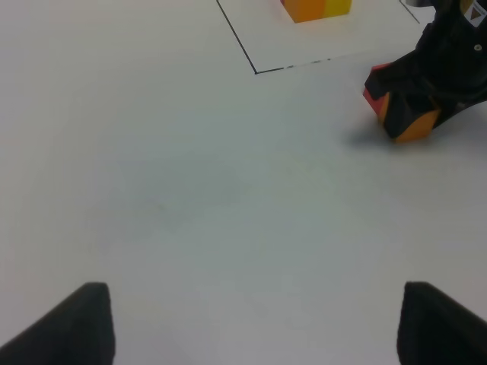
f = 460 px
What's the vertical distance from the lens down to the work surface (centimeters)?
about 34.7 cm
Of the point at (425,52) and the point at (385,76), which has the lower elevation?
the point at (385,76)
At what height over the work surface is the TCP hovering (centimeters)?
about 23.1 cm
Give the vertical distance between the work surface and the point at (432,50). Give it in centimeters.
about 11.7 cm
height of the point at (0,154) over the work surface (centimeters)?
about 0.0 cm
